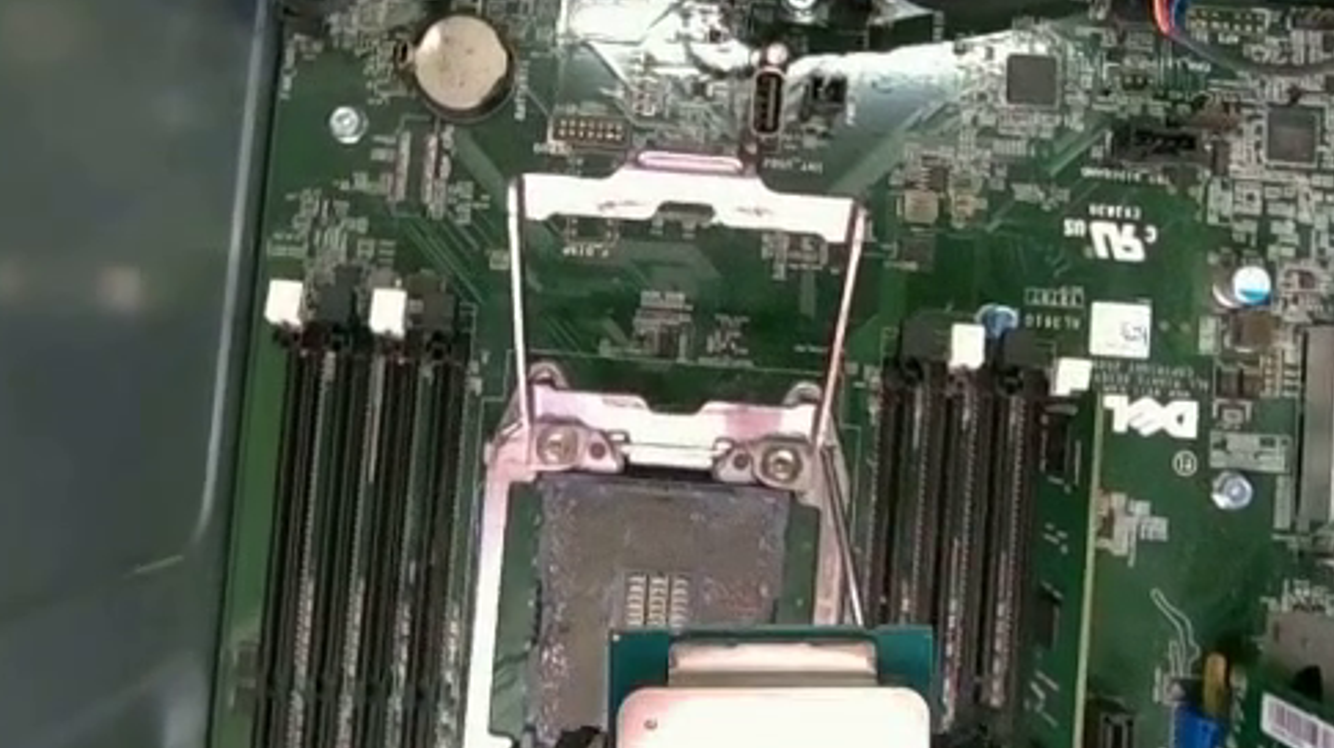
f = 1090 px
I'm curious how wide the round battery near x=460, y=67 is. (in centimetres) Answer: 2.0 cm
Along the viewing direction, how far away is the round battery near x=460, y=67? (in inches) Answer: 9.0 in
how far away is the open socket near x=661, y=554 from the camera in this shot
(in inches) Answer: 9.0 in
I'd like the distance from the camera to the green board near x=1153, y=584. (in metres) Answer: 0.233 m
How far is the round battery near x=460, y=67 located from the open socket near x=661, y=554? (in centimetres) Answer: 11.1 cm
